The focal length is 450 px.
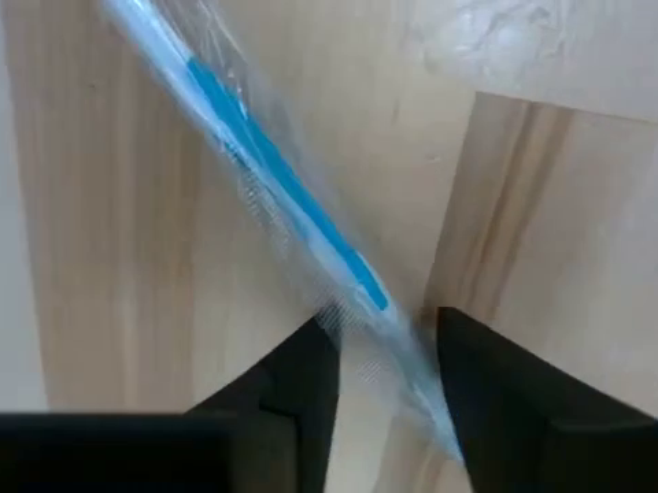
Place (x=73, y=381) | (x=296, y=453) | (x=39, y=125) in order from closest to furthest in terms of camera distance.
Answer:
1. (x=296, y=453)
2. (x=39, y=125)
3. (x=73, y=381)

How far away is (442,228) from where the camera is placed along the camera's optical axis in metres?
0.094

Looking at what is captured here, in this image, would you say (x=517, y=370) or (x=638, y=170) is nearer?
(x=517, y=370)

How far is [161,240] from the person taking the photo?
92 mm

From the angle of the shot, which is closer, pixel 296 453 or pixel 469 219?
pixel 296 453

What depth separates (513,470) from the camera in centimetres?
6.5

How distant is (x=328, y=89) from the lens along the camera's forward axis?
82 millimetres

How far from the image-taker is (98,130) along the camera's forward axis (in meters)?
0.083

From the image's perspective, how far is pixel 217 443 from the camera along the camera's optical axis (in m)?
0.035

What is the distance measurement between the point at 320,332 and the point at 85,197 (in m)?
0.053

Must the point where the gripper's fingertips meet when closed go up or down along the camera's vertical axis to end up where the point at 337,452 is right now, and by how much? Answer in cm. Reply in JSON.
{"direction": "down", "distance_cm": 3.6}

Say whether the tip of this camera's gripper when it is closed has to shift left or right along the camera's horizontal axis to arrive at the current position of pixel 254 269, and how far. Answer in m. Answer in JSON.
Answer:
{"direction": "left", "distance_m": 0.031}

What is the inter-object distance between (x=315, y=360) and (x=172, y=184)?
0.145 ft

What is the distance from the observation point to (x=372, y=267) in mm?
97

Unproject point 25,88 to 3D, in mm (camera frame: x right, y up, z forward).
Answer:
(-53, 28, 80)

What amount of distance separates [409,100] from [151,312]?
70 millimetres

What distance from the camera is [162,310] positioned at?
9.9 cm

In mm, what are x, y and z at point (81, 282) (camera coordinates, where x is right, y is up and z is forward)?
(-52, -8, 95)

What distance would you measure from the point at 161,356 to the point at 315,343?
4.3 centimetres

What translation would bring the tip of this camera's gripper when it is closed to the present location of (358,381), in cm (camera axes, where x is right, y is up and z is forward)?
(-0.8, -1.4, 0.0)

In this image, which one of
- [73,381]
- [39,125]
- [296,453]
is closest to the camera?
[296,453]

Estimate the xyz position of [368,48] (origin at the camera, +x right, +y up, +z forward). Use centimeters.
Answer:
(0.7, 3.6, 8.0)

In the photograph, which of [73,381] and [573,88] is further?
[73,381]

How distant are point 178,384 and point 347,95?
0.250 ft

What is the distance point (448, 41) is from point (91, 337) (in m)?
0.097

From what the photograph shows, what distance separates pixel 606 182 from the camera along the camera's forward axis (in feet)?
0.302

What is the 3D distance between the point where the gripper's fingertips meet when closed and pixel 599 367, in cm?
5.7
